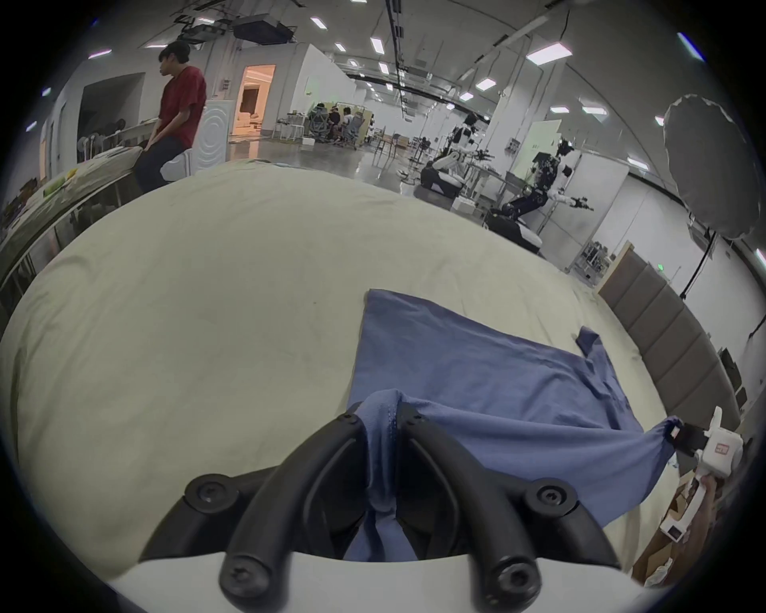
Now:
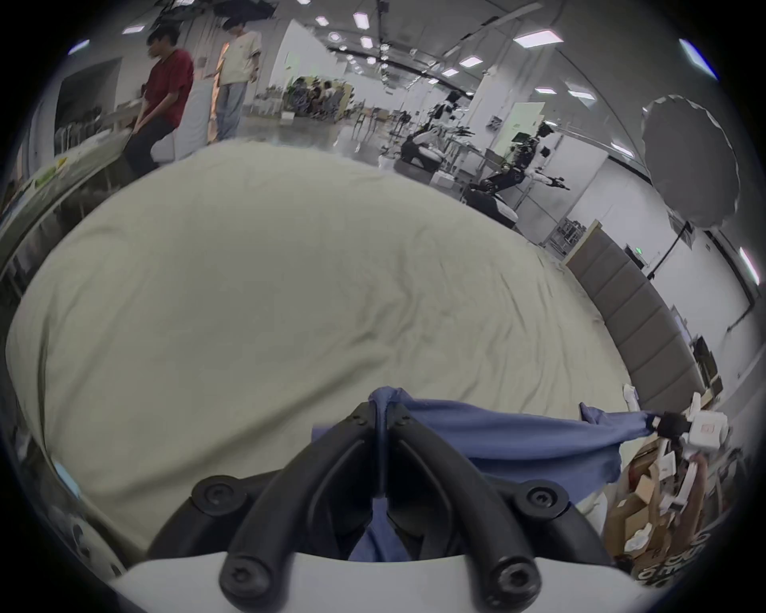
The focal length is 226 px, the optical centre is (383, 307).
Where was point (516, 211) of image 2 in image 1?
[539, 235]
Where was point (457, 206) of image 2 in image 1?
[479, 230]
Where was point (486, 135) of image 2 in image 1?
[505, 158]
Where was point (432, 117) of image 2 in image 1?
[451, 142]
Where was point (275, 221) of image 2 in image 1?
[240, 259]
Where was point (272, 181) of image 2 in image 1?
[257, 207]
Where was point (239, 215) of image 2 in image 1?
[202, 250]
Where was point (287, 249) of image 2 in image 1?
[242, 301]
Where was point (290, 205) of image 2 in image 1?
[267, 237]
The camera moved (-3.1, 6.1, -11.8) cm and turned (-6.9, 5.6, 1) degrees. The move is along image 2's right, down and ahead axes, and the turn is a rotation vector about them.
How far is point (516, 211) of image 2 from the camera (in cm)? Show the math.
Match in image 1: (539, 235)
Lens distortion: too large to triangulate
Depth: about 303.4 cm
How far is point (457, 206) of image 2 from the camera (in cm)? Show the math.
Match in image 1: (479, 230)
Lens distortion: too large to triangulate
Depth: about 86.6 cm
